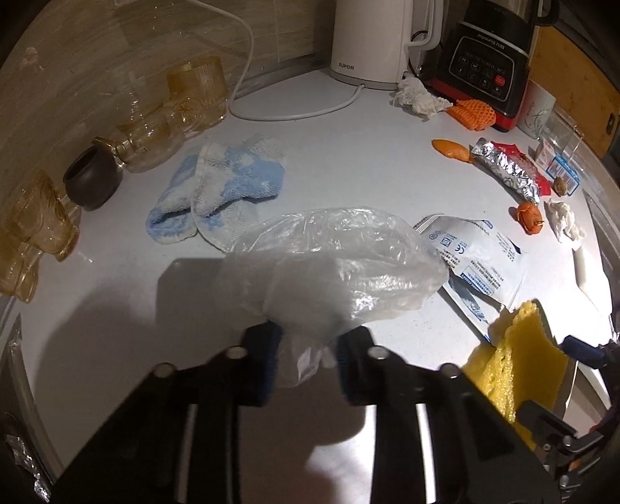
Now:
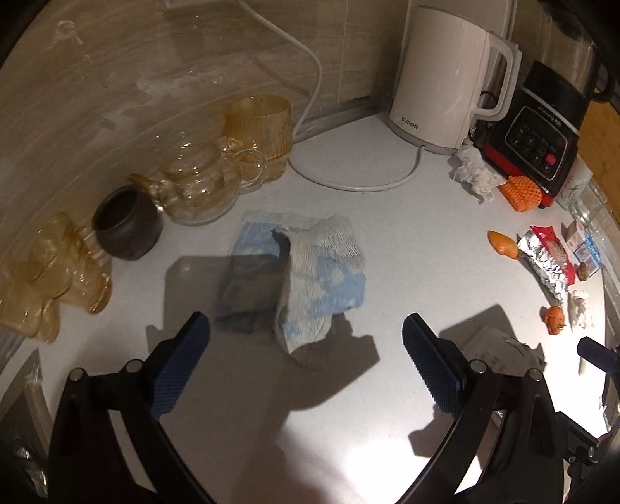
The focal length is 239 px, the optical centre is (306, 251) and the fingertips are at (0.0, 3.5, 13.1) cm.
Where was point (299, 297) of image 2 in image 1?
[210, 181]
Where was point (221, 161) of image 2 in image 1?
[165, 112]
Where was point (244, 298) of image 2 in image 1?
[171, 198]
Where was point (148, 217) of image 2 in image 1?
[106, 166]
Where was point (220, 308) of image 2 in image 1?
[153, 212]
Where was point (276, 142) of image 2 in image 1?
[210, 89]
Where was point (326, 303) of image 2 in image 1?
[238, 184]
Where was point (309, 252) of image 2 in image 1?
[218, 146]
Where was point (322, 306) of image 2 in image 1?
[233, 186]
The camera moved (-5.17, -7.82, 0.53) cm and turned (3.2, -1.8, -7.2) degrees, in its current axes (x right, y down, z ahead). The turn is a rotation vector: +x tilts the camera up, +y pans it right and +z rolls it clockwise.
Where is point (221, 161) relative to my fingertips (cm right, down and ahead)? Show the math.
In image 1: (165, 112)
Lens distortion: too large to triangulate
Estimated depth ~ 21.5 cm
Right of the camera ~ -8.5 cm
Down from the camera ~ -8.9 cm
From the fingertips = (right, down, depth) - fingertips = (-8.5, -8.9, 21.5) - (0.0, 3.5, 13.1) = (-8.5, -12.4, 8.4) cm
Between the fingers? no
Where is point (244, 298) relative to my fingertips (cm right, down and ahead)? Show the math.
In image 1: (171, 198)
Lens distortion: too large to triangulate
Estimated depth ~ 16.6 cm
Right of the camera ~ -4.5 cm
Down from the camera ~ 3.4 cm
From the fingertips = (right, down, depth) - fingertips = (-4.5, 3.4, 16.6) - (0.0, 3.5, 13.1) = (-4.5, -0.1, 3.5) cm
Between the fingers? no
